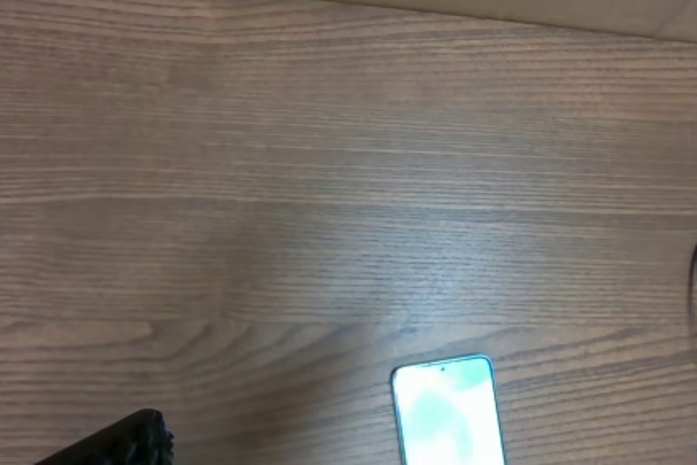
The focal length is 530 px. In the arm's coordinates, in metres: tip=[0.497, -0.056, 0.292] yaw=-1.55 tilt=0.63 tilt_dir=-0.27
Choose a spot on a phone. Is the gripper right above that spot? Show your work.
Phone: pixel (445, 395)
Spot straight below the gripper: (339, 355)
Error right in the picture ≈ 0.077 m
Error up in the picture ≈ -0.029 m
Picture right, in the arm's axes = (cos(yaw), sin(yaw)) = (cos(-1.55), sin(-1.55)) = (0.021, -1.000)
Picture up, in the arm's axes = (-sin(yaw), cos(yaw)) = (1.000, 0.021)
Move = error right × picture right + error up × picture up = 0.077 × (0.021, -1.000) + (-0.029) × (1.000, 0.021) = (-0.027, -0.078) m
Goal = tip + move = (0.497, -0.056) + (-0.027, -0.078) = (0.470, -0.134) m
Length of the move = √((-0.027)² + (-0.078)²) = 0.083 m
Lined up (within 0.02 m)? 0.083 ≥ 0.02, so no
